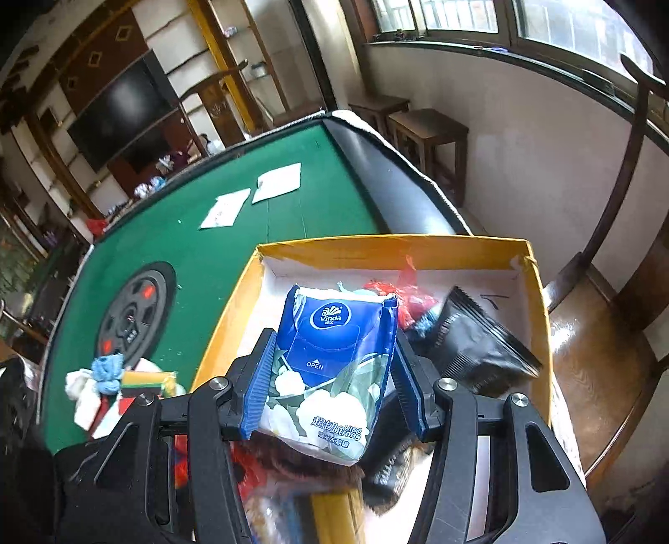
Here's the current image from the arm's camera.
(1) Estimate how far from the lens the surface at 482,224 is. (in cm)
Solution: around 116.1 cm
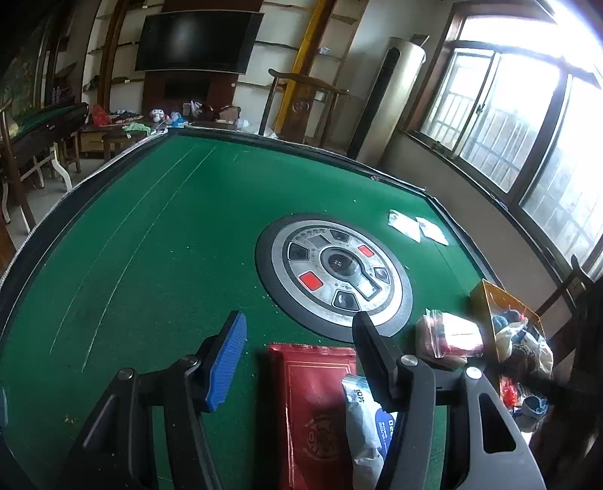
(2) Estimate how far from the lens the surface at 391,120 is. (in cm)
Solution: around 169.7 cm
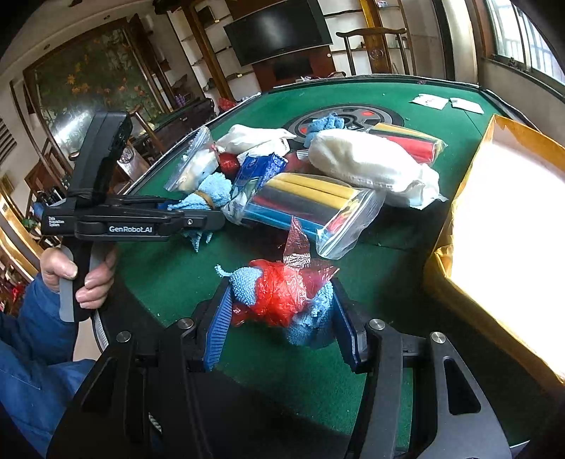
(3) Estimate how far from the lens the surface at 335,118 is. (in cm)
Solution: around 25.9 cm
